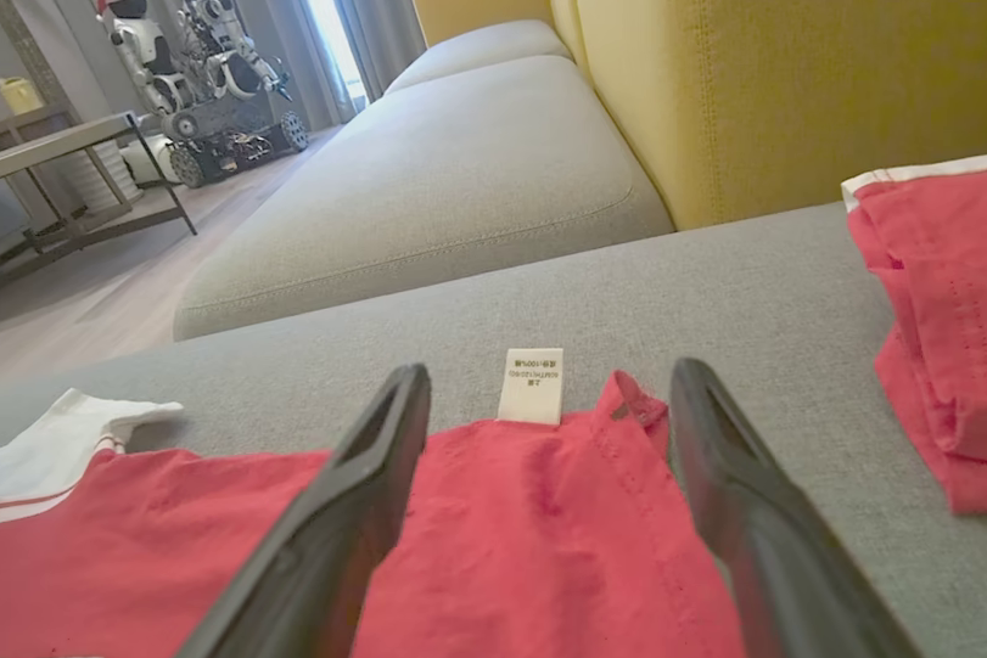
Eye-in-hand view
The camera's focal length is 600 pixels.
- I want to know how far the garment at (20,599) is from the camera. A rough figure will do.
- Looks like 23 centimeters.
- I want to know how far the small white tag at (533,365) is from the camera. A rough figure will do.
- Looks like 27 centimeters.
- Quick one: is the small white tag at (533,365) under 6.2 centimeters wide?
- Yep
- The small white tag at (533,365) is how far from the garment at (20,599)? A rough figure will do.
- About 23 centimeters.
